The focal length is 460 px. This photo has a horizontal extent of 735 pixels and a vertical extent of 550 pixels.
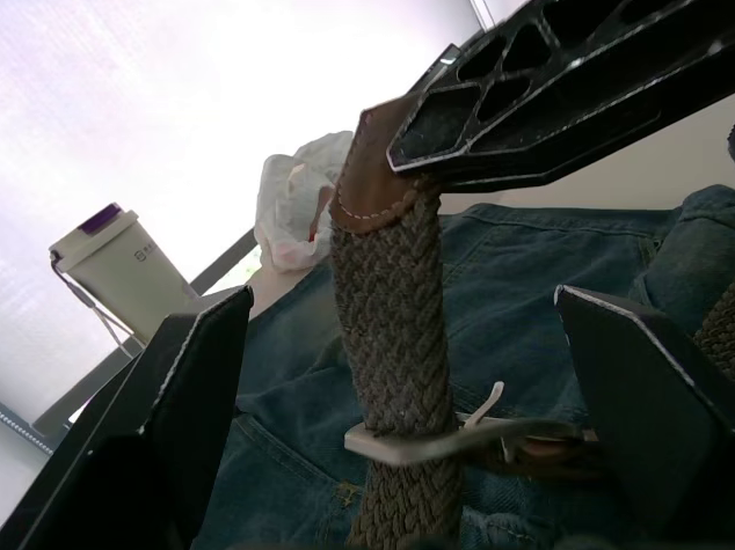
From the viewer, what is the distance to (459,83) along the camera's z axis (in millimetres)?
90

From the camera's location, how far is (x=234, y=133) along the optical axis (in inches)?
33.14

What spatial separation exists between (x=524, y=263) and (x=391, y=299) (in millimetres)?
226

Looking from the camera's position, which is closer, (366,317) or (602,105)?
(602,105)

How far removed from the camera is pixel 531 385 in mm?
224

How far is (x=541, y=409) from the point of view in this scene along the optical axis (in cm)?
20.9

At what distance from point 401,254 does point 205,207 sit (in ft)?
2.478

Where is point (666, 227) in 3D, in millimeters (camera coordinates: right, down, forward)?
(170, -27, 254)

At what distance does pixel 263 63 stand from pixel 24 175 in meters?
0.474

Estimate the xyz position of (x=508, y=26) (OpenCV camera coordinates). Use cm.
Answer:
(2.5, -4.5, 8.0)

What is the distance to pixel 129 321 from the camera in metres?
0.446

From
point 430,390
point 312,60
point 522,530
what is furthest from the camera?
point 312,60

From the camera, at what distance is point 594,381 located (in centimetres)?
9.0

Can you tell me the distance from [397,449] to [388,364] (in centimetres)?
1.9

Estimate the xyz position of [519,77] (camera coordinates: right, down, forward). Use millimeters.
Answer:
(26, -34, 77)

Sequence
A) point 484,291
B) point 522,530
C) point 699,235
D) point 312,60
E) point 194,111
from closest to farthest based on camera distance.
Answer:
point 522,530 → point 699,235 → point 484,291 → point 194,111 → point 312,60

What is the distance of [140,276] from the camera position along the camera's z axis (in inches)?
17.47

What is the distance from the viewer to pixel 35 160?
0.659m

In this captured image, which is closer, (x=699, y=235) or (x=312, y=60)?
(x=699, y=235)

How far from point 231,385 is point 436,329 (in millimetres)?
46

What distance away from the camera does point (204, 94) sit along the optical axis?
2.693 ft

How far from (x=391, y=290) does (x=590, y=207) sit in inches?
10.82

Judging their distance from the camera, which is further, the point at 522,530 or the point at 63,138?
the point at 63,138
